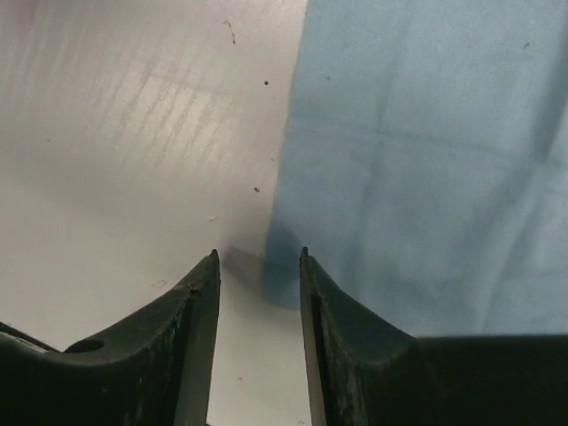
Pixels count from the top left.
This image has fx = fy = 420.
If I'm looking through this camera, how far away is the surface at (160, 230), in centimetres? 15.5 cm.
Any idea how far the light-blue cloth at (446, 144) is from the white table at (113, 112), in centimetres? 11.1 cm.
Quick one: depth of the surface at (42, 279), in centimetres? 16.7 cm.
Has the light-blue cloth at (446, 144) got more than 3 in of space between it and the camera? Yep.
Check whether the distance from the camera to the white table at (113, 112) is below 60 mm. Nope.
